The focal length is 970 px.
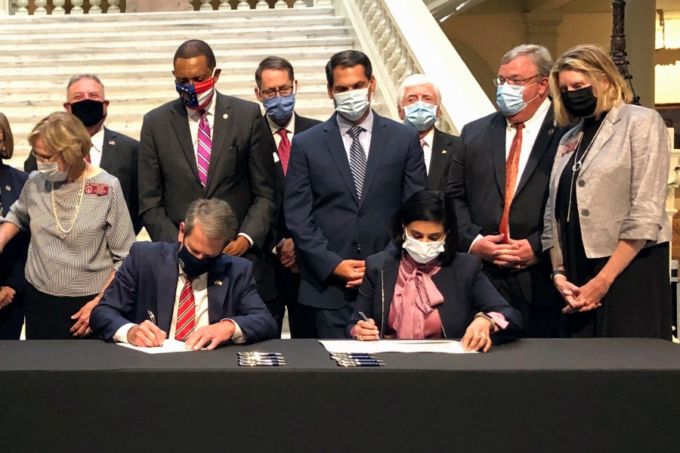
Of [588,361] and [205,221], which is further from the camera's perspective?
[205,221]

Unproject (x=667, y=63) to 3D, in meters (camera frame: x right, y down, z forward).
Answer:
(5.90, -2.94, 17.47)

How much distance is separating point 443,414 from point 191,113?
2307 mm

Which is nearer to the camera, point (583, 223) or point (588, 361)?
point (588, 361)

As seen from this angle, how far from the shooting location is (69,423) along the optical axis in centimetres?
279

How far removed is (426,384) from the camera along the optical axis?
2814 millimetres

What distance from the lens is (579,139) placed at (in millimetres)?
3986

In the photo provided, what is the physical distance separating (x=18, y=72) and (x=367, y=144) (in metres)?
5.75

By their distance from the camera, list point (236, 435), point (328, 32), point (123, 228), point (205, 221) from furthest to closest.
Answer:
point (328, 32) > point (123, 228) > point (205, 221) > point (236, 435)

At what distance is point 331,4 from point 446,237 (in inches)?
295

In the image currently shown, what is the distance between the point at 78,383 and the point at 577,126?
2.32 metres

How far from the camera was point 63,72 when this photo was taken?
909 cm

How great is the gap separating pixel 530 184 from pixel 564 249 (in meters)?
0.39

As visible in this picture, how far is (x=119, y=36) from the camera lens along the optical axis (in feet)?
32.6

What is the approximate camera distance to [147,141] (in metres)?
4.50

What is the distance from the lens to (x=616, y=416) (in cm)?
281

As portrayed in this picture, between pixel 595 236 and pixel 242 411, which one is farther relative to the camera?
pixel 595 236

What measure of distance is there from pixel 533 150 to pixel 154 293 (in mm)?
1756

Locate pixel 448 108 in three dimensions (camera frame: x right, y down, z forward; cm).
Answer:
(67, -72, 596)

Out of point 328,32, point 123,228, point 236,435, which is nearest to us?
point 236,435

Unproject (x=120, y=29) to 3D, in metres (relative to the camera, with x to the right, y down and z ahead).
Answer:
(-2.34, -2.10, 10.33)

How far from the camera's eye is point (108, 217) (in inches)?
167

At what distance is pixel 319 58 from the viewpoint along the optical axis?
9203 mm
